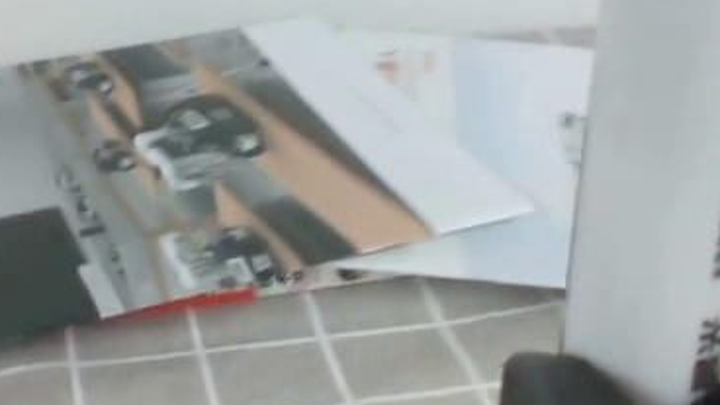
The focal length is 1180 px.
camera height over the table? 0.311 meters
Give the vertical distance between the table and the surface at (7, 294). 0.017 meters
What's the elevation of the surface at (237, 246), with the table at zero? 0.016 meters
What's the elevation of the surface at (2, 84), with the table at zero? 0.000 meters
